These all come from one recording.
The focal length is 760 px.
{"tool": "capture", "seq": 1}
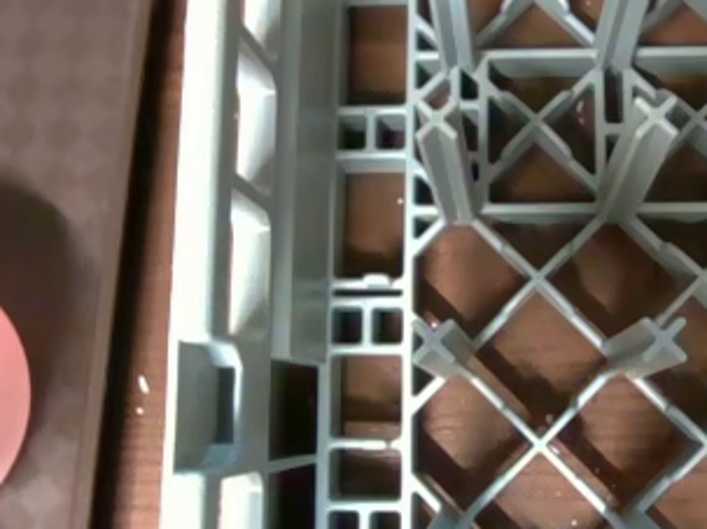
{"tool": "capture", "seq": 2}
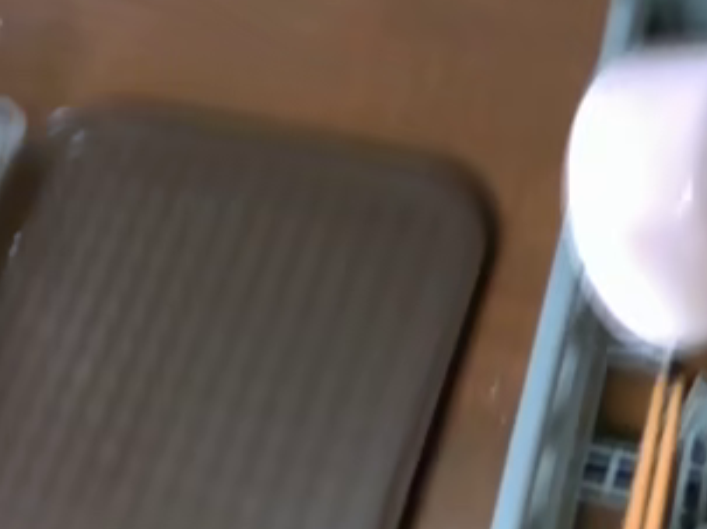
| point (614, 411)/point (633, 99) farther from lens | point (614, 411) |
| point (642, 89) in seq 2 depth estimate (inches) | 9.6 |
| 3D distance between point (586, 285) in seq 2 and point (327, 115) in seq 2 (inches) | 8.7 |
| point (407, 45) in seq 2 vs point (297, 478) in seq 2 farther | point (407, 45) in seq 2 |
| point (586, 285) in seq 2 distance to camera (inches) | 10.3 |
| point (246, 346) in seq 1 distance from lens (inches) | 7.8 |
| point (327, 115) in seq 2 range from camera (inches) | 17.3 |
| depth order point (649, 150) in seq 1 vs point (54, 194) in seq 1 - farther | point (54, 194) in seq 1 |
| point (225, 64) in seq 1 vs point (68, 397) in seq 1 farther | point (68, 397) in seq 1 |
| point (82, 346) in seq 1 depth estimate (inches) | 11.5 |
